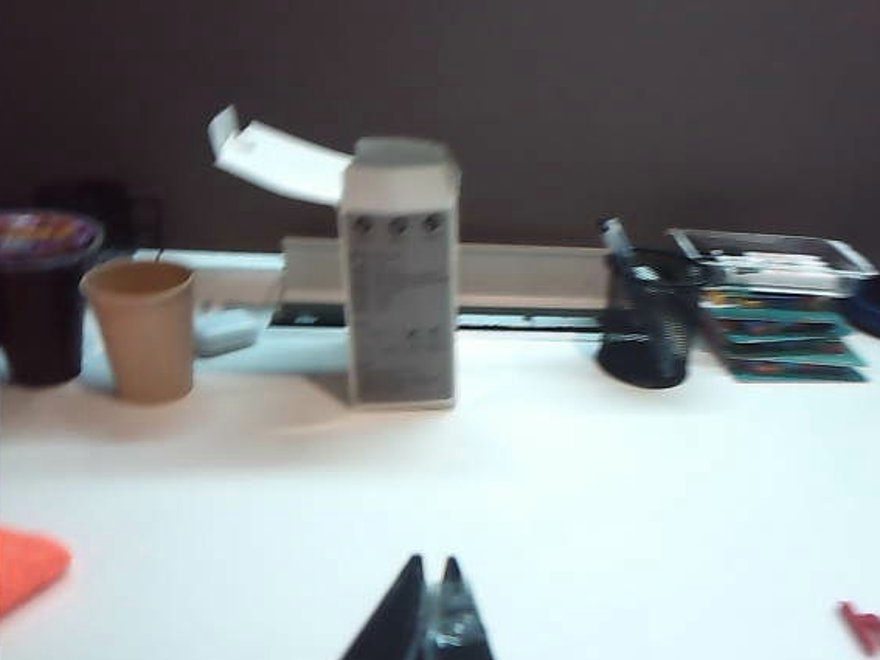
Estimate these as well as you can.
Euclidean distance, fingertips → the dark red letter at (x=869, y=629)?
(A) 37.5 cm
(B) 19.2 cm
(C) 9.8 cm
(A)
